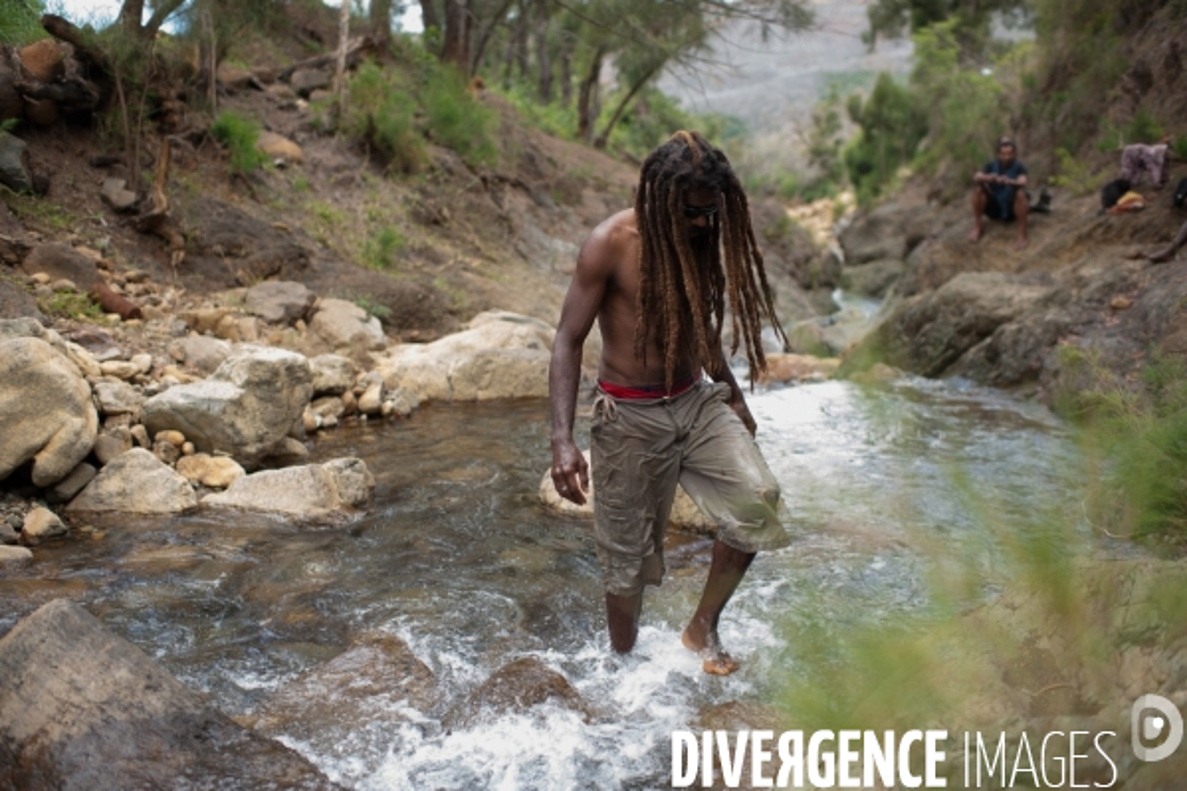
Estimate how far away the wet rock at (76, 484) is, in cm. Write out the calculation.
Edges: (54, 500), (93, 465)
Actual span ≈ 27.8 cm
Apparent span = √((93 - 54)² + (500 - 465)²) = 52 px
Focal length ≈ 980 px
Distance = focal length × actual span / apparent span = 980 × 27.8 / 52 = 523.9 cm
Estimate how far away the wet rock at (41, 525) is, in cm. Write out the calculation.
Edges: (21, 527), (67, 527)
Actual span ≈ 22.0 cm
Apparent span = 67 - 21 = 46 px
Distance = focal length × actual span / apparent span = 980 × 22.0 / 46 = 468.7 cm
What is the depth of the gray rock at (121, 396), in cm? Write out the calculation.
Edges: (94, 397), (144, 397)
Actual span ≈ 30.3 cm
Apparent span = 144 - 94 = 50 px
Distance = focal length × actual span / apparent span = 980 × 30.3 / 50 = 593.9 cm
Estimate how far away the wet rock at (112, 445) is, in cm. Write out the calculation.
Edges: (93, 454), (130, 431)
Actual span ≈ 24.2 cm
Apparent span = √((130 - 93)² + (454 - 431)²) = 44 px
Distance = focal length × actual span / apparent span = 980 × 24.2 / 44 = 539.0 cm
